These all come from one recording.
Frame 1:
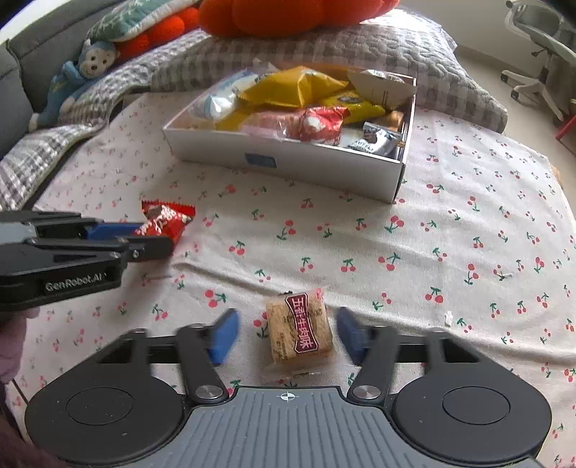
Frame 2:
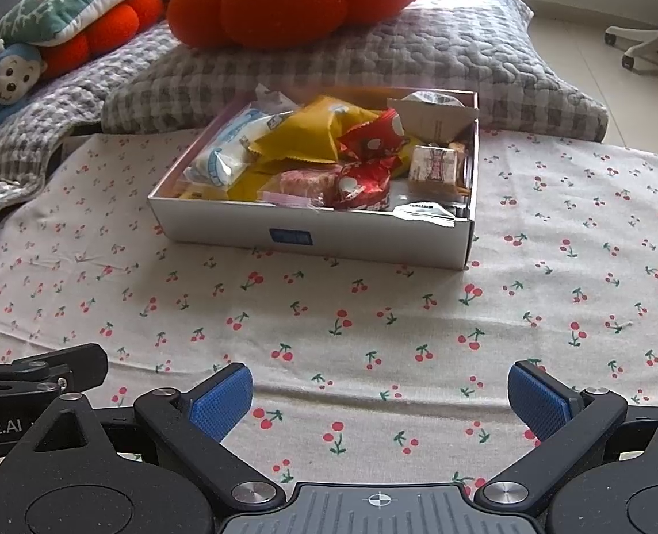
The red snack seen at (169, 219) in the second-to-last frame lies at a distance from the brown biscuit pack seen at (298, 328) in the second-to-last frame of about 13.5 centimetres.
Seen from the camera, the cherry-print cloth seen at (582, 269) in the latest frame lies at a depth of 27.5 centimetres.
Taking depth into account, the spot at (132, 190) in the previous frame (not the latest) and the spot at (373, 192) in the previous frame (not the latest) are 27.2 centimetres apart.
